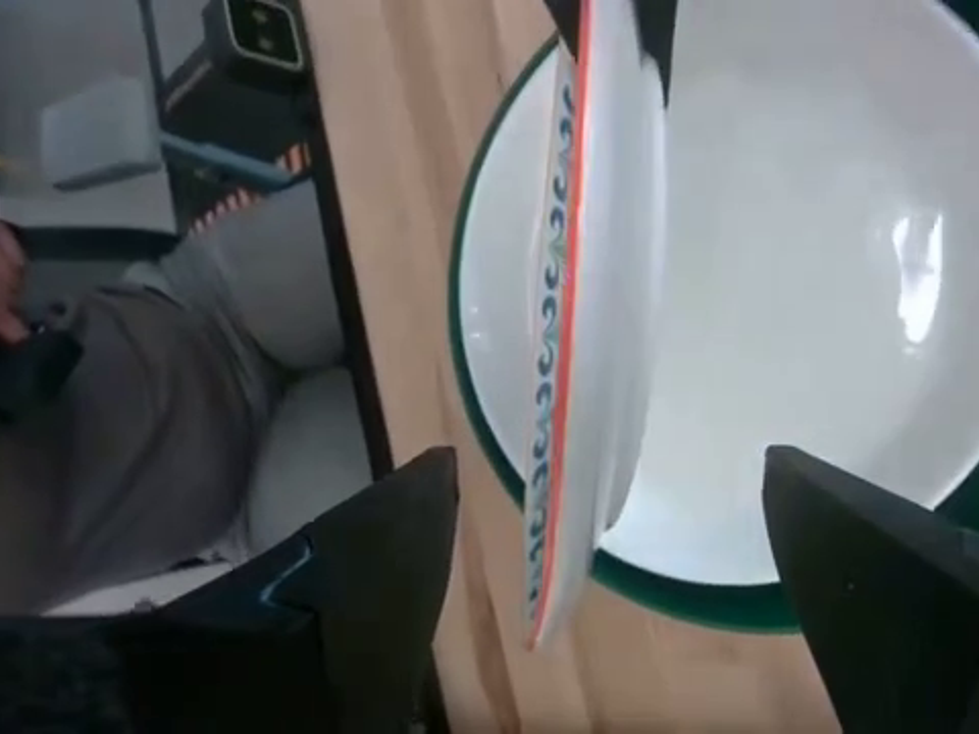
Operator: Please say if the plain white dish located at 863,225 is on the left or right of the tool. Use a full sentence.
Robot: The lateral correction needed for the plain white dish located at 863,225 is to the right.
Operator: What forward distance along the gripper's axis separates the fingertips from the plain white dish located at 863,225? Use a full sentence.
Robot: To be level with the plain white dish located at 863,225, the gripper must still advance 5.2 inches.
